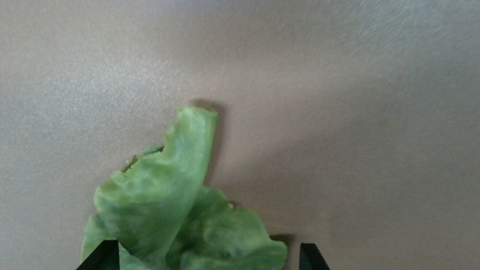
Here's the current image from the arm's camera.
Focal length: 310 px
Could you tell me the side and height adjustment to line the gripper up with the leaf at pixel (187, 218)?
left: 0.4 inches and up: 1.1 inches
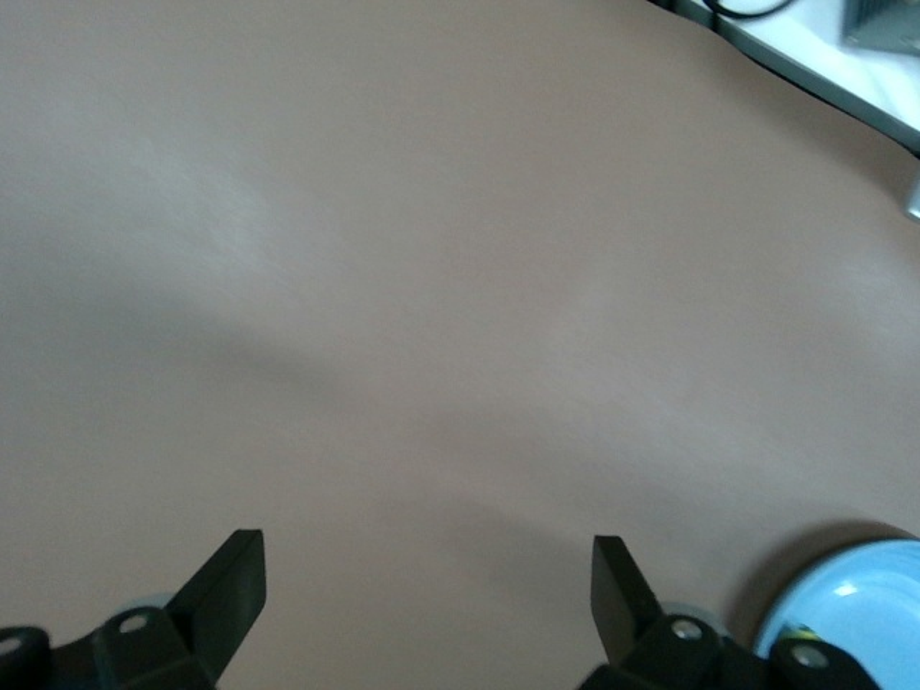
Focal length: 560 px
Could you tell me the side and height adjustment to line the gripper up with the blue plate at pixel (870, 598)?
right: 11.3 inches and down: 4.9 inches
